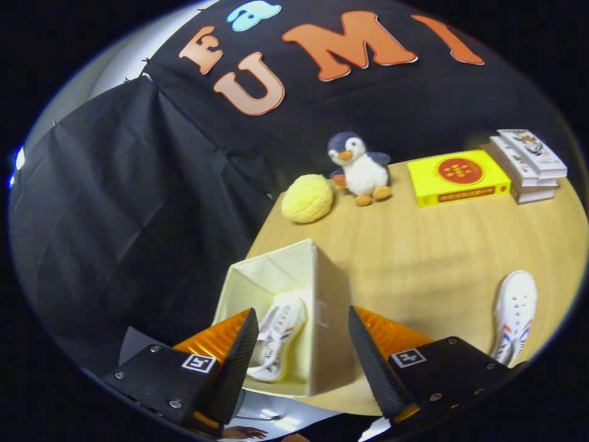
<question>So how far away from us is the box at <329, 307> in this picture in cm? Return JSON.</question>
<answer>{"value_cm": 25.4}</answer>
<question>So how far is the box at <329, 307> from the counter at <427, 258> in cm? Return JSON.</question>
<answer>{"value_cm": 23.4}</answer>
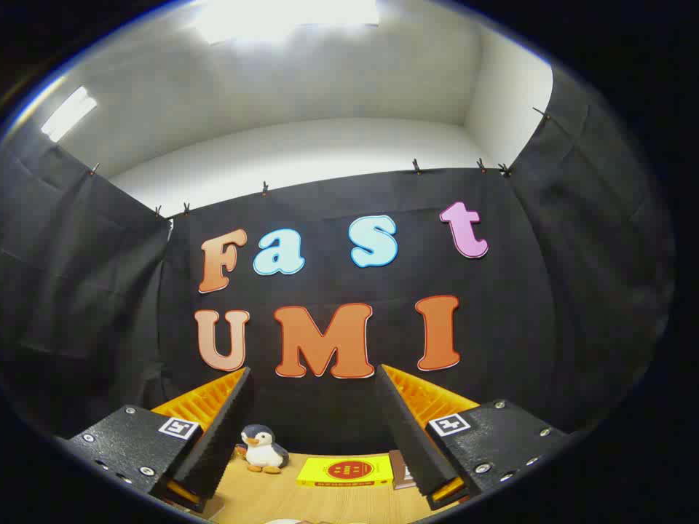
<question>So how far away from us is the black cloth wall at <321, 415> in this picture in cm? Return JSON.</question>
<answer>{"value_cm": 69.8}</answer>
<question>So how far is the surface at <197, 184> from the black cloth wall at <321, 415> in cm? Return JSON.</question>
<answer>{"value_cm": 205.2}</answer>
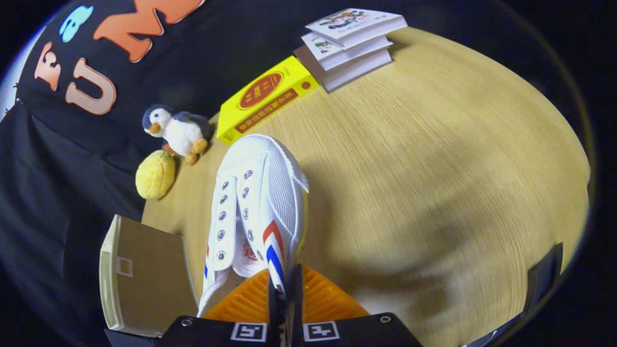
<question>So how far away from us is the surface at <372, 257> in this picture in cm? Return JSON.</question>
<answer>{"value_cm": 20.4}</answer>
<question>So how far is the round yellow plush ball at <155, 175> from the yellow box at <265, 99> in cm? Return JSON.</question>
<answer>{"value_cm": 42.5}</answer>
